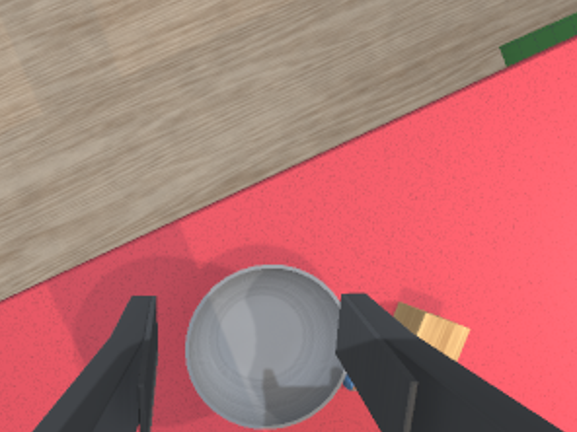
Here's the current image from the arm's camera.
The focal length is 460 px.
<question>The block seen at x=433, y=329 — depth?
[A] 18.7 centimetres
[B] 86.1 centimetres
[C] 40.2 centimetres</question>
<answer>[C]</answer>
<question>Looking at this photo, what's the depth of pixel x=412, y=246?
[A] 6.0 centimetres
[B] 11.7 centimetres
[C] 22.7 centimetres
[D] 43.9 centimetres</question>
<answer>[D]</answer>
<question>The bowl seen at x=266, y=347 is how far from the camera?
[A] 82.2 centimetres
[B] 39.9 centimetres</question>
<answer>[B]</answer>
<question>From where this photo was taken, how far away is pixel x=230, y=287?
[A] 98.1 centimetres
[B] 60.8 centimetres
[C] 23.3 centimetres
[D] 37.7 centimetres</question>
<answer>[D]</answer>
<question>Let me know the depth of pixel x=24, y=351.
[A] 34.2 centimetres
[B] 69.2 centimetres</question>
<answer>[A]</answer>
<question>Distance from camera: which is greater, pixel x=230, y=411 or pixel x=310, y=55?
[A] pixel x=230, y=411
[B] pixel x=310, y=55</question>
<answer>[B]</answer>
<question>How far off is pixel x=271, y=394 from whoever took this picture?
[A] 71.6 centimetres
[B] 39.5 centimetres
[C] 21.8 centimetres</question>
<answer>[B]</answer>
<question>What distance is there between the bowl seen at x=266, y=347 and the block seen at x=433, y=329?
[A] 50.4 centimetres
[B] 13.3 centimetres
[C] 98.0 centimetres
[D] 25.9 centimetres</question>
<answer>[B]</answer>
